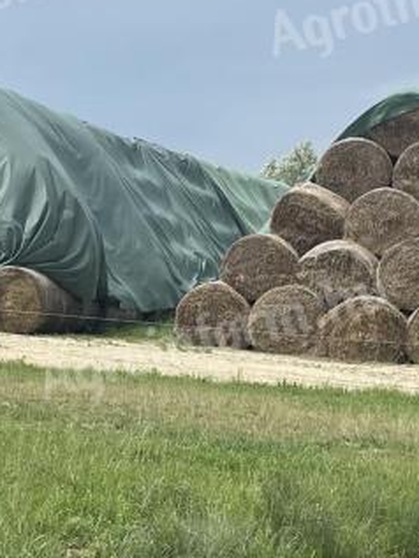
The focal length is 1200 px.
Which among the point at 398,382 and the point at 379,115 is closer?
the point at 398,382

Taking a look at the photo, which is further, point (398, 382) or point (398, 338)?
point (398, 338)

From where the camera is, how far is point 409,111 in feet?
71.2

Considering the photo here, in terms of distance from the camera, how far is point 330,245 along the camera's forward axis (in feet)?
67.1

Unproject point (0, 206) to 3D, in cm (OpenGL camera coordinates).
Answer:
(-434, 150, -2487)

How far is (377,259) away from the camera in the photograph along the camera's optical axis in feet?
67.2

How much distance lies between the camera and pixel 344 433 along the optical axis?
391 inches

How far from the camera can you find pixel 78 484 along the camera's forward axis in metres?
6.43

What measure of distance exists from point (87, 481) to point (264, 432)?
11.2ft

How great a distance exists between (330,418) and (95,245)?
15.6 meters

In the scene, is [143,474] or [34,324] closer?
[143,474]

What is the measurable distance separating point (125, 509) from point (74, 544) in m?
0.51

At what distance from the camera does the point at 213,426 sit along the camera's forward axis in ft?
32.2

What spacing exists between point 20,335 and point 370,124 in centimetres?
750

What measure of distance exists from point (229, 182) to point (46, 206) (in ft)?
46.6

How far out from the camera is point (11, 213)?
24754 millimetres

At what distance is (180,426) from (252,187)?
31000mm

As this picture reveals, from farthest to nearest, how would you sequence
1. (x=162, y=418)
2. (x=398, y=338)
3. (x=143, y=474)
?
(x=398, y=338) → (x=162, y=418) → (x=143, y=474)

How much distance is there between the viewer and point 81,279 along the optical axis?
24994mm

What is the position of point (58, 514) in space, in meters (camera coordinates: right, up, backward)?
(-0.73, -1.15, -5.76)

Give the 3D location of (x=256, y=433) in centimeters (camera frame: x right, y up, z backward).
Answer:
(37, -123, -952)

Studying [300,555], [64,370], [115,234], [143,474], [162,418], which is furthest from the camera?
[115,234]

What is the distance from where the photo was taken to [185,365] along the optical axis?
17.8m
